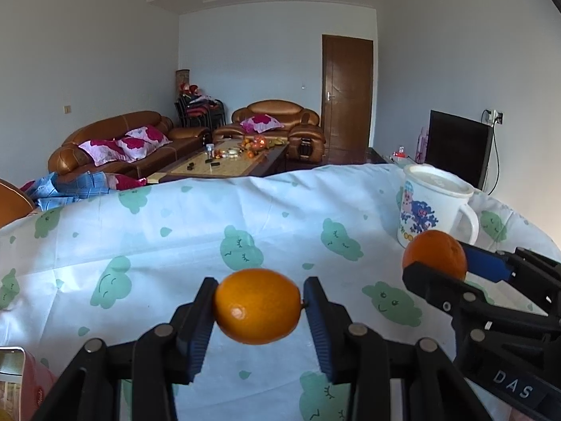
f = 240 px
Query: Tell me the distance from the viewpoint to the white mug near (x=434, y=195). I need it in cm. Just the number.
Result: 21.4
Query: How wide does the round orange near (x=257, y=302) measure? I need it in cm. Just the number.
Result: 3.8
Query: How far into the scene is the round orange near (x=257, y=302), counting from the camera? I need it in cm. Just the number.
Result: 9.4
